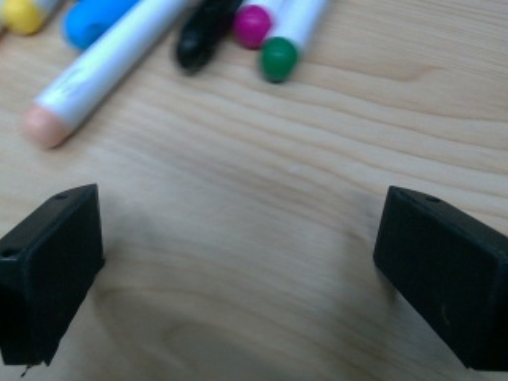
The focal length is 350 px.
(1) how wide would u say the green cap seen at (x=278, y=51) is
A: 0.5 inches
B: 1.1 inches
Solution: A
